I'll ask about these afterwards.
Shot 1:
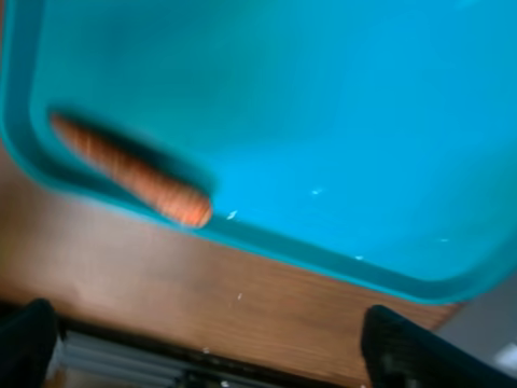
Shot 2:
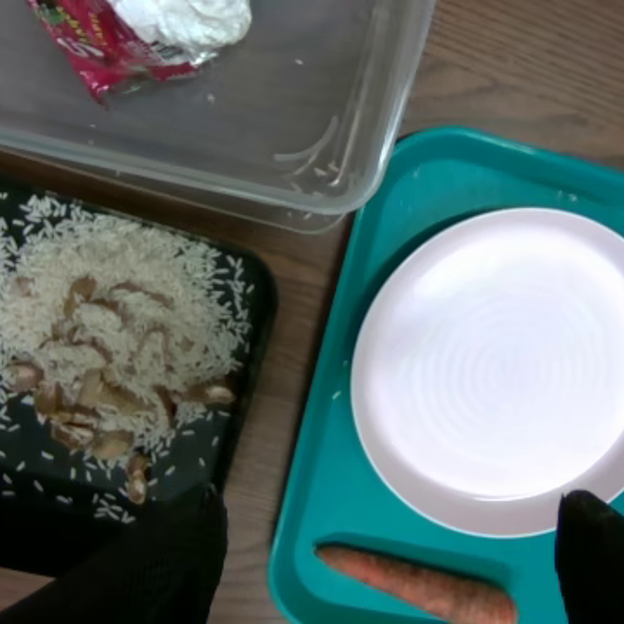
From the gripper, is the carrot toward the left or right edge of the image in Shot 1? left
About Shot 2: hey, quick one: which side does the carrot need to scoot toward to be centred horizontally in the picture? left
